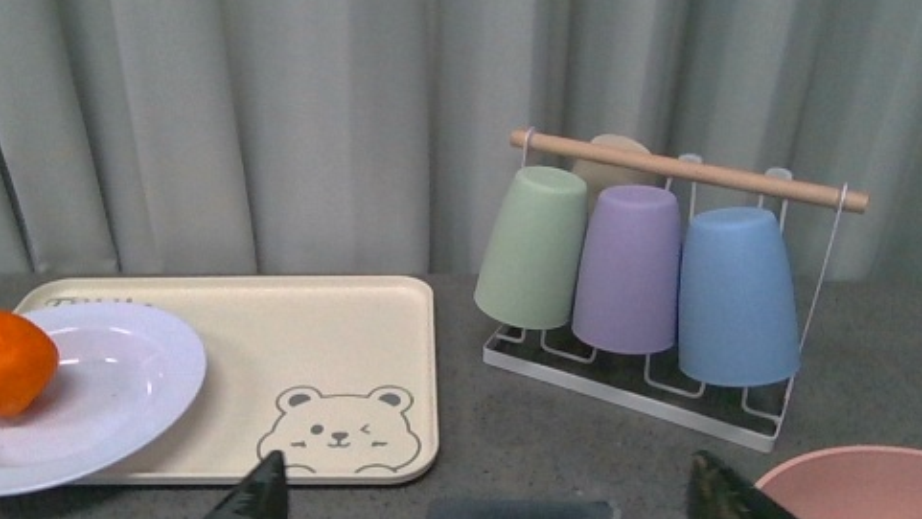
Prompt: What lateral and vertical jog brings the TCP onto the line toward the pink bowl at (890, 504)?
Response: 25.2 cm to the right and 23.4 cm down

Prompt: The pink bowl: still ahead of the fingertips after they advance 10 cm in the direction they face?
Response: Yep

